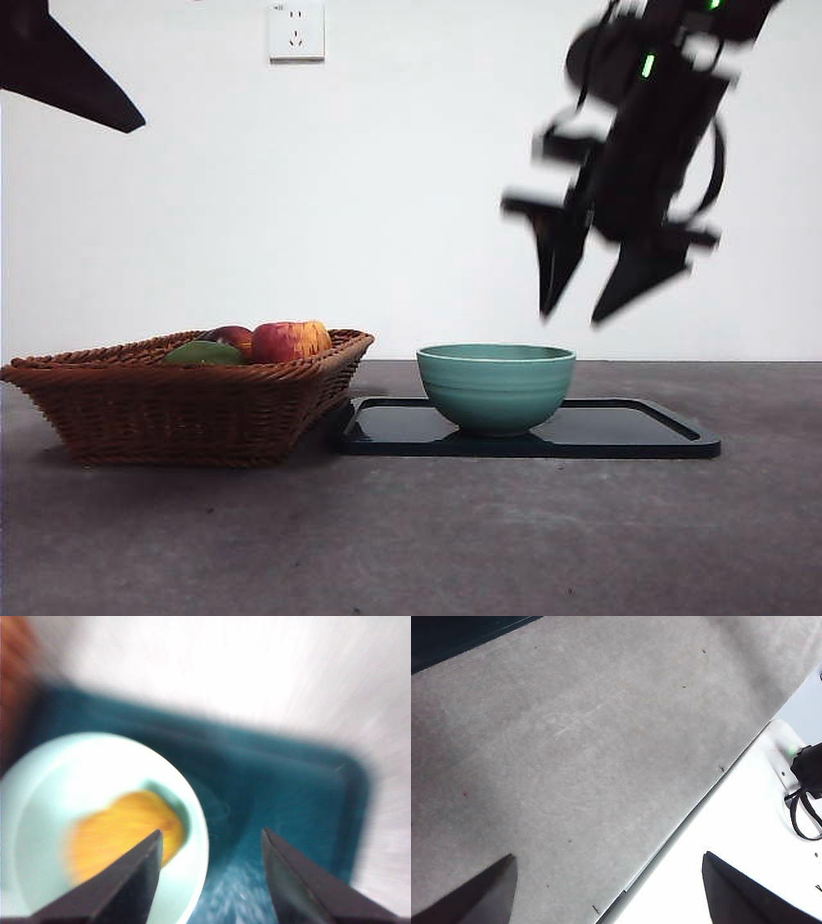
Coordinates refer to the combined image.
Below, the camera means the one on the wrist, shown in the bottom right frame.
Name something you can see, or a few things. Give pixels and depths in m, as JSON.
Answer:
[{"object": "desk", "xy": [588, 742], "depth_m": 0.354}]

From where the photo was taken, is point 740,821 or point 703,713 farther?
point 703,713

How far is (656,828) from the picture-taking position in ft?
1.18

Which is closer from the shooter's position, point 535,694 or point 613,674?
point 535,694

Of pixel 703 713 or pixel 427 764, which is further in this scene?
pixel 703 713

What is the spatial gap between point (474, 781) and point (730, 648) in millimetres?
389

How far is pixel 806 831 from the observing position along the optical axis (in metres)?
0.46

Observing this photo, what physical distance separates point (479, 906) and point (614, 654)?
1.166 ft

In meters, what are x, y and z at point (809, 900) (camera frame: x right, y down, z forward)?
(0.221, 0.150, 0.426)

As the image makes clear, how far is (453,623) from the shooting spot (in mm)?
324

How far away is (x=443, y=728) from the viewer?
0.29 meters

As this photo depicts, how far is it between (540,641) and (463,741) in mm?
133

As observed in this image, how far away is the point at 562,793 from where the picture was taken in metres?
0.33

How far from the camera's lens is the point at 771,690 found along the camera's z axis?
52.5cm

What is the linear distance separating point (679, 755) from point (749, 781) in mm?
101

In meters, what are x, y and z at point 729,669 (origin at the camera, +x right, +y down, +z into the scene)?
(0.149, -0.133, 0.494)

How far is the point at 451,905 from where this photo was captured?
3.43 inches

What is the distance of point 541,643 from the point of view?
1.199 feet
